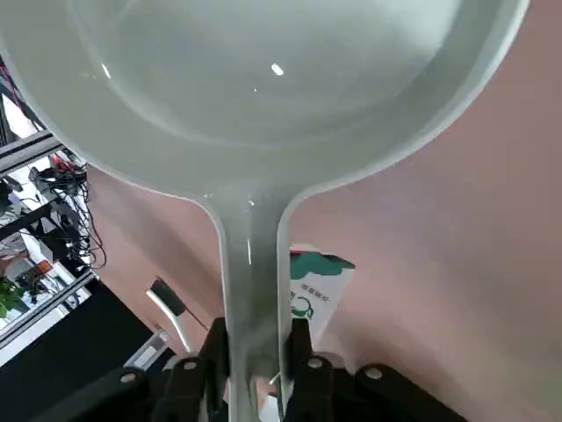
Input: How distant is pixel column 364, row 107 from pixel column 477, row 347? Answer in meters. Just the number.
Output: 0.499
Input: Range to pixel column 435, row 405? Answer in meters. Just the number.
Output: 0.087
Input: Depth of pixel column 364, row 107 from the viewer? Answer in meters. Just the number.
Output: 0.178
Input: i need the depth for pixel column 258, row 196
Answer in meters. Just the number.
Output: 0.155
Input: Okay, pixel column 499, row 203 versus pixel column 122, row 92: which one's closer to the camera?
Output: pixel column 122, row 92
